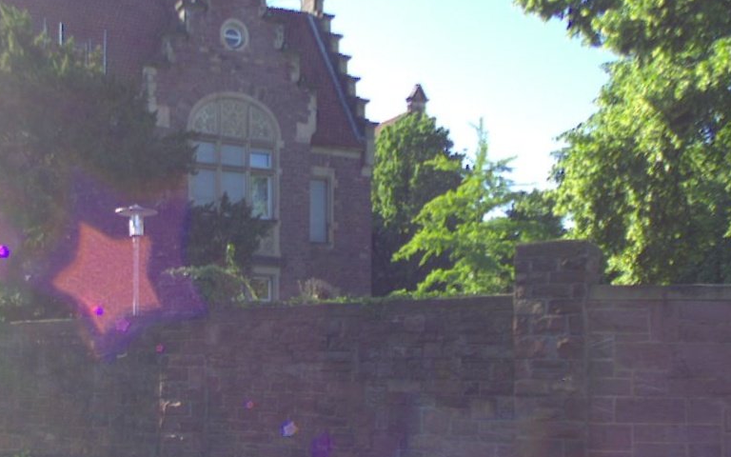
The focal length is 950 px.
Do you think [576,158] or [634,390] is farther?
[576,158]

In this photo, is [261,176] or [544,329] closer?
[544,329]

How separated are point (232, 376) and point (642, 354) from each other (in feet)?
15.9

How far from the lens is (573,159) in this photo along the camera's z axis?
22.0 m

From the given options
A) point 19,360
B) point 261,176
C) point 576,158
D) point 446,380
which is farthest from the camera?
point 261,176

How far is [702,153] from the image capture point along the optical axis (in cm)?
2198

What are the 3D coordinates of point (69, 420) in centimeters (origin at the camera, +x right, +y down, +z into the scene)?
(-427, 266, 1314)

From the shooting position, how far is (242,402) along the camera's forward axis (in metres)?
11.9

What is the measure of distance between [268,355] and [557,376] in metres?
3.52

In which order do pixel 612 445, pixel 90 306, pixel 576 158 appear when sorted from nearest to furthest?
pixel 612 445 < pixel 576 158 < pixel 90 306

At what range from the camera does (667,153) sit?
17.4 m

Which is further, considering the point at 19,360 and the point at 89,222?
the point at 89,222

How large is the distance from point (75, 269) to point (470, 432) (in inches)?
484

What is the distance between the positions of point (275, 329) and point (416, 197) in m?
56.4

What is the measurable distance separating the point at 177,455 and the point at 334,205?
1145 inches

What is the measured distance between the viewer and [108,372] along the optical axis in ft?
42.5

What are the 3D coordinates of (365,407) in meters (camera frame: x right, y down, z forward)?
(-0.01, 2.02, 11.07)

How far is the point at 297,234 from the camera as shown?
35.4 m

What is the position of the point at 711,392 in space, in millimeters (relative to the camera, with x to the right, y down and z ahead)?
(3400, 1629, 10159)

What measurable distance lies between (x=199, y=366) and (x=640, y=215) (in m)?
8.77

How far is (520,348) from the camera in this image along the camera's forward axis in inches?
406

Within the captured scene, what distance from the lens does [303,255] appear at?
3538 centimetres

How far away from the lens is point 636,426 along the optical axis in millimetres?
9946
